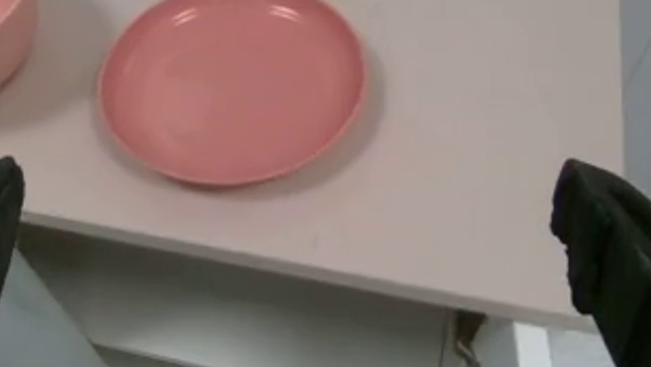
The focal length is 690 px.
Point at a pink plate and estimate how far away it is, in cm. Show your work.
Pixel: (232, 88)
Opposite edges: (100, 83), (363, 83)
Apparent size = 363 - 100 = 263 px
Actual size ≈ 16.9 cm
Distance from the camera = focal length · actual size / apparent size = 690 · 16.9 / 263 = 44.3 cm
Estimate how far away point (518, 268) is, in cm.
36.8
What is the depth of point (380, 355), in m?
0.713
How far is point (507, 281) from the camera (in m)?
0.364
